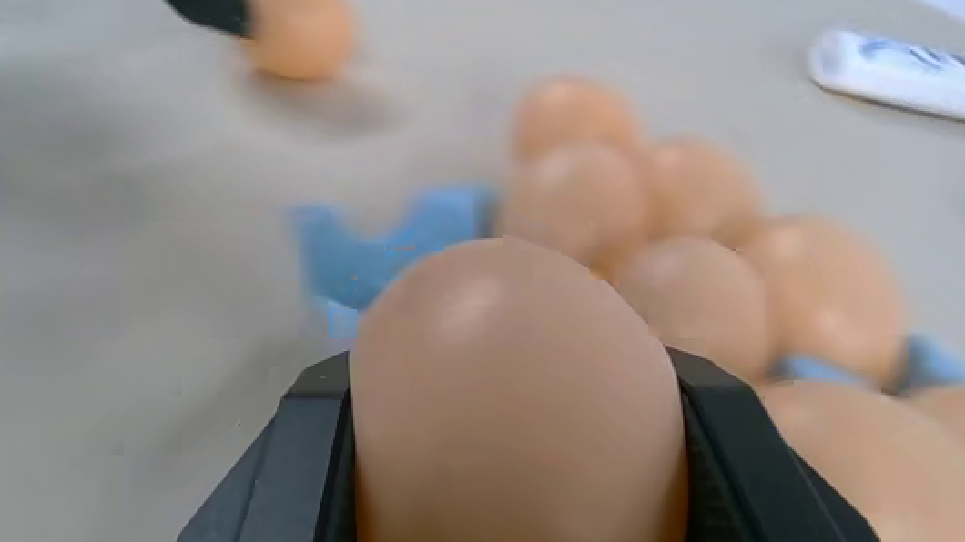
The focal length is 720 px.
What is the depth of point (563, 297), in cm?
7.3
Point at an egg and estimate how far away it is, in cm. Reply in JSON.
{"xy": [519, 413], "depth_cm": 6.6}
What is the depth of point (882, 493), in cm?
12.1
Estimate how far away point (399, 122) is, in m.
0.293
